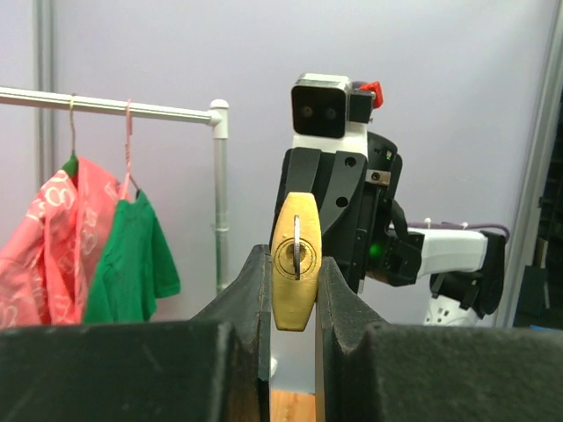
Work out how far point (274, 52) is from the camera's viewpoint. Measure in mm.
Point (274, 52) sits about 756 mm away.

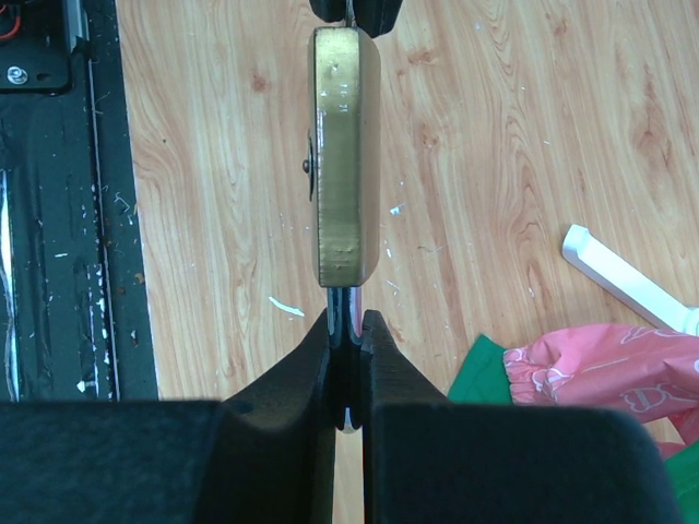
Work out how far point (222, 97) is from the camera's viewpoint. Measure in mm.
Point (222, 97) sits about 430 mm away.

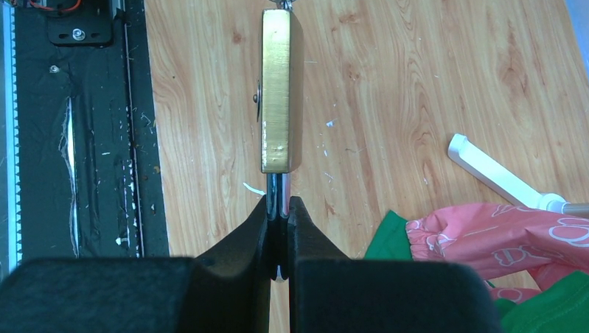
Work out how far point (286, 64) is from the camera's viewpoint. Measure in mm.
Point (286, 64) sits about 96 mm away.

